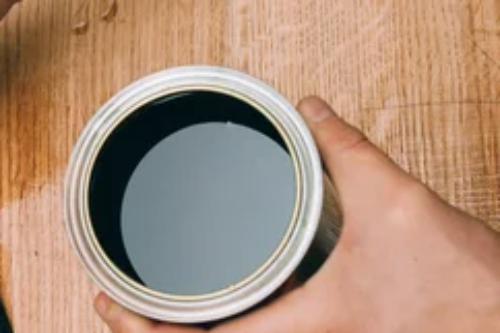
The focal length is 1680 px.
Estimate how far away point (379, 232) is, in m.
0.689
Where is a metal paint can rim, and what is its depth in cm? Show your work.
Pixel: (269, 265)
Edge pixels: (91, 278), (298, 114)
Size in the image = √((298 - 91)² + (278 - 114)²) = 264 px
Real size ≈ 10.2 cm
Distance = focal length · real size / size in the image = 1680 · 10.2 / 264 = 64.9 cm
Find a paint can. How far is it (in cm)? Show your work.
Pixel: (199, 195)
Edge pixels: (65, 193), (337, 199)
Size in the image = √((337 - 65)² + (199 - 193)²) = 272 px
Real size ≈ 11.0 cm
Distance = focal length · real size / size in the image = 1680 · 11.0 / 272 = 67.9 cm
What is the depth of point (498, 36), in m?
0.833
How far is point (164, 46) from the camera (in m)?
0.859
